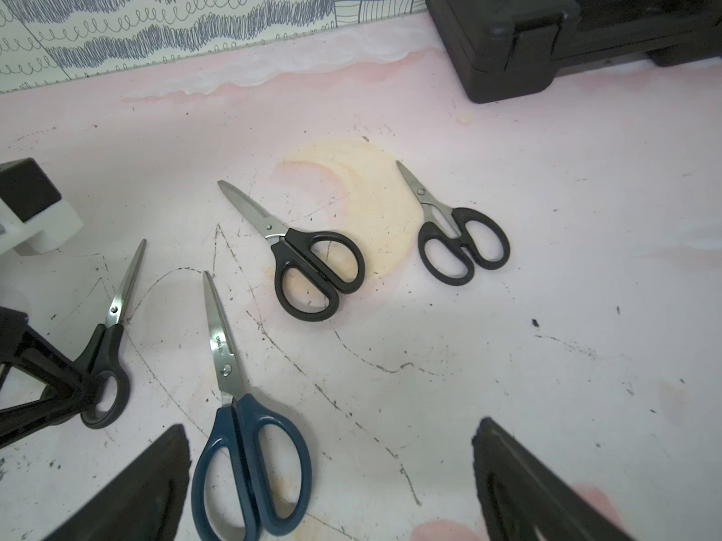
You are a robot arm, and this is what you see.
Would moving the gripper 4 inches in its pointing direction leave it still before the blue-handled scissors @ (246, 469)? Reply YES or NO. NO.
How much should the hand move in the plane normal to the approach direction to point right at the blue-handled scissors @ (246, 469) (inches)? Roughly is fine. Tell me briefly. Translate 2 inches to the left and 3 inches down.
